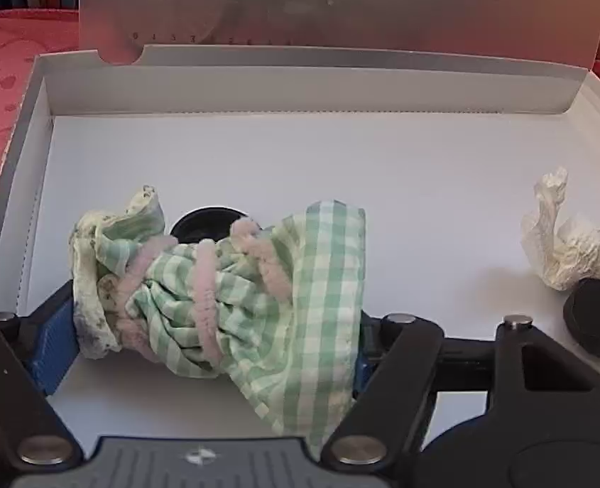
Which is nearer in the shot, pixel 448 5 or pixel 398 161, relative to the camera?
pixel 398 161

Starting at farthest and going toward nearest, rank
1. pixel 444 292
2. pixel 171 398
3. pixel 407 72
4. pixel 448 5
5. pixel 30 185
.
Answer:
pixel 448 5
pixel 407 72
pixel 444 292
pixel 30 185
pixel 171 398

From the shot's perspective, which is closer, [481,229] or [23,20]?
[481,229]

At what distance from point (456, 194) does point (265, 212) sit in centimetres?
8.6

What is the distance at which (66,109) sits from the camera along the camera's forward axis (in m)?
0.212

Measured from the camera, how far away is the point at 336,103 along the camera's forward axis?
242mm

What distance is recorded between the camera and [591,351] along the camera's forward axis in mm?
181

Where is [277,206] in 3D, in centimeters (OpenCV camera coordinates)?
(-0.9, -1.5, 20.5)

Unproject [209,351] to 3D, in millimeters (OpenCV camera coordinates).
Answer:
(-21, 26, 127)

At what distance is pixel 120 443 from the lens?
0.062 metres

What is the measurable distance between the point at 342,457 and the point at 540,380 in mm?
47

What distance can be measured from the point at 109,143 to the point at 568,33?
0.904 feet

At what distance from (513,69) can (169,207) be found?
192 millimetres

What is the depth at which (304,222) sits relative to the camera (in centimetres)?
13.0

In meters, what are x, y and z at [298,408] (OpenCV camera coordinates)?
(0.001, 0.037, 0.117)

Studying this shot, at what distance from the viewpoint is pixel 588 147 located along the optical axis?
0.269 m

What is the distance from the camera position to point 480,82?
25.1 cm

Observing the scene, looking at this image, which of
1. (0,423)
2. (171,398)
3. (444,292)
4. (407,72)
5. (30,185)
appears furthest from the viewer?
(407,72)

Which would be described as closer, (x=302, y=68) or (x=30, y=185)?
(x=30, y=185)

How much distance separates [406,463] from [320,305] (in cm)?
5.6

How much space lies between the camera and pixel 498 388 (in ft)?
0.265

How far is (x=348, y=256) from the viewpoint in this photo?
4.97 inches

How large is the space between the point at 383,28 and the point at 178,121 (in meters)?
0.132
